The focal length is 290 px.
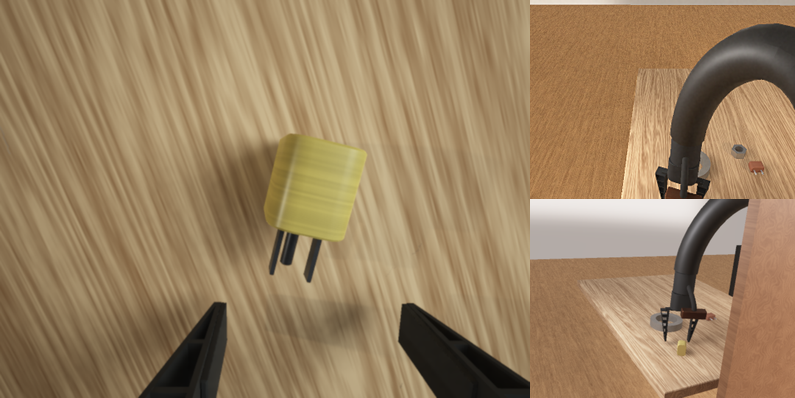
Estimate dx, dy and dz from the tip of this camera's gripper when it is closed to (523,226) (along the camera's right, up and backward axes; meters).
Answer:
(0.092, 0.036, -0.011)

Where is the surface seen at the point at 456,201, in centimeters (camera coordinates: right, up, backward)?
(8.0, -0.1, -12.1)

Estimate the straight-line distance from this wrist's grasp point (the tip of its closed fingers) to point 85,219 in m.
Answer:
0.100

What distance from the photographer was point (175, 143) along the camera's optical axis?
114 mm

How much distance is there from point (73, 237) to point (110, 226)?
1.5cm

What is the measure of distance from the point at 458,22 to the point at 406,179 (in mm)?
62

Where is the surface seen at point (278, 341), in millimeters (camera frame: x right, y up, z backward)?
(6, -63, -128)

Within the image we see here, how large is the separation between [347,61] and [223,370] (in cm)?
14.0

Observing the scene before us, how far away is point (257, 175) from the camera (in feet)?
0.383

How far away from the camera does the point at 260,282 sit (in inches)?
4.87

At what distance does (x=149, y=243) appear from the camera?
4.70 inches

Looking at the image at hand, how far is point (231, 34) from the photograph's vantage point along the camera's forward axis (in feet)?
0.356

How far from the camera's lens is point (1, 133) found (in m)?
0.111

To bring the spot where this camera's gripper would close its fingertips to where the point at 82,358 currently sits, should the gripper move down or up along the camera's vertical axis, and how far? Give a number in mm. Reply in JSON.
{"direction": "down", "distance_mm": 21}

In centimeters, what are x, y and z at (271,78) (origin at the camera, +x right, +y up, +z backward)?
(0.2, 4.7, -11.2)

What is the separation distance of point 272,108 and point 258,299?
80 mm

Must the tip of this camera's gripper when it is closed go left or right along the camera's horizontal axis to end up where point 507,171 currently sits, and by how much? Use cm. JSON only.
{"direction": "right", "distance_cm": 8.2}

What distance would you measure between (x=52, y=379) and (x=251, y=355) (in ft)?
0.289

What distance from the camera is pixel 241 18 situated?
0.354ft

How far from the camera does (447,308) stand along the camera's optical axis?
0.129m

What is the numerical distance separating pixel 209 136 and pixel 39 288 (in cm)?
9.5

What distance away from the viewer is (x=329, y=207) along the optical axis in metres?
0.083
